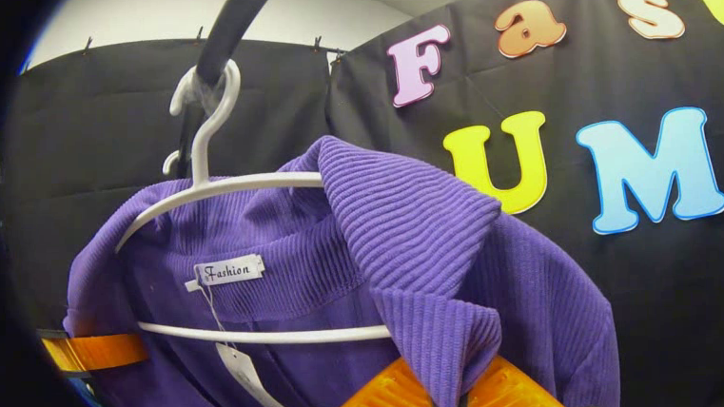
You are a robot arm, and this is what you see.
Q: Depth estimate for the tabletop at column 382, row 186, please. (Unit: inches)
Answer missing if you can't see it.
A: missing
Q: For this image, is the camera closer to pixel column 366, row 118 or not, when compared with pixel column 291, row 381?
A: no
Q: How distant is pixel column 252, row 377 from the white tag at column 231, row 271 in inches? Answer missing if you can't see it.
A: 3.2 inches
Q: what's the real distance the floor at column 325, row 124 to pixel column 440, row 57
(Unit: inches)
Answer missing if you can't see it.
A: missing
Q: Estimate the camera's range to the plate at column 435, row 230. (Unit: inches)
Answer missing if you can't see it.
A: missing
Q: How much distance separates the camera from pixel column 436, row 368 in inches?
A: 3.4 inches
